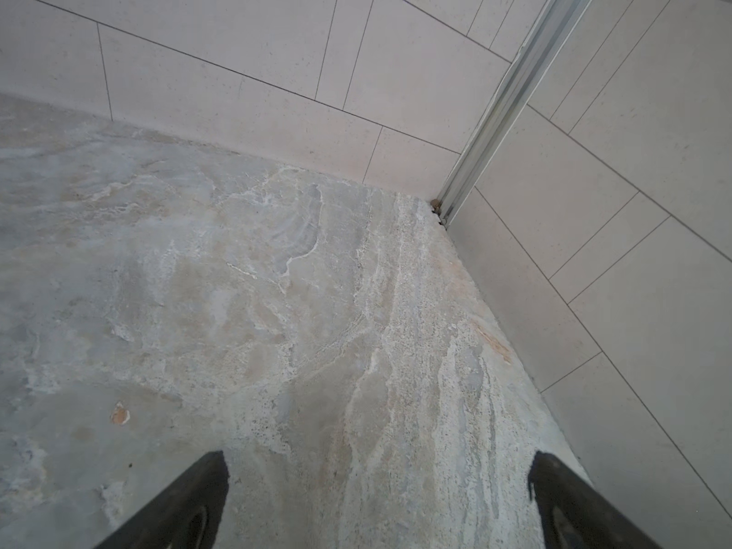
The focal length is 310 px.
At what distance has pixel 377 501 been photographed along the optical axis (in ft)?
0.599

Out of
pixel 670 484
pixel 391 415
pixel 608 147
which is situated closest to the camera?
pixel 391 415

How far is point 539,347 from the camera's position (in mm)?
368

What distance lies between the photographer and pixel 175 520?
68 mm

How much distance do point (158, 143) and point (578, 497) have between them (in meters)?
0.439

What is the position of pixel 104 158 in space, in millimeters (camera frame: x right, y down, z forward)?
(-247, -103, 308)

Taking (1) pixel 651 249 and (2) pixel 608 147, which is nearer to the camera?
(1) pixel 651 249

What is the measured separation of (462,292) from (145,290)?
12.20 inches

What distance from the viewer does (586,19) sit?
14.05 inches

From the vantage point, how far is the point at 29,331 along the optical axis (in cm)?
18.4

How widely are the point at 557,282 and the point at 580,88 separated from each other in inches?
8.32

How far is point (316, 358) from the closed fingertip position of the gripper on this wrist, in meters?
0.150

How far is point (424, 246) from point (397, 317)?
0.470 ft

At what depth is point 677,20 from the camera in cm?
28.1

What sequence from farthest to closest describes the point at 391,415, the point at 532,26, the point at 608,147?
the point at 532,26
the point at 608,147
the point at 391,415

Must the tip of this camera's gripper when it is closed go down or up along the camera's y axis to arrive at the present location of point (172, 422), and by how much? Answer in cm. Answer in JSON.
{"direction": "down", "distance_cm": 2.4}

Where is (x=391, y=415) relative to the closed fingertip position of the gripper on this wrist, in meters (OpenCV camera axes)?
(0.016, 0.043, 0.132)

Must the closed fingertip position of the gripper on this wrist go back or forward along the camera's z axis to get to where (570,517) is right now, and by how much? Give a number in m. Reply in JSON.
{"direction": "back", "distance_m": 0.022}

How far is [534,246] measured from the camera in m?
0.387

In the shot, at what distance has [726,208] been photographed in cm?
23.7

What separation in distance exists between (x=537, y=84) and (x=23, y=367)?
54.3cm

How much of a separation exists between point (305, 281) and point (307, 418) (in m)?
0.118

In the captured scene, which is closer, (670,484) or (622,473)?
(670,484)

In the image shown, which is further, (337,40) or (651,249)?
(337,40)

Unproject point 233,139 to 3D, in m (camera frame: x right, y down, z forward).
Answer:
(-0.165, -0.156, 0.402)

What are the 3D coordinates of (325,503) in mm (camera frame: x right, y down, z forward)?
(-23, 124, 173)

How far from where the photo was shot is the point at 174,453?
0.167 meters
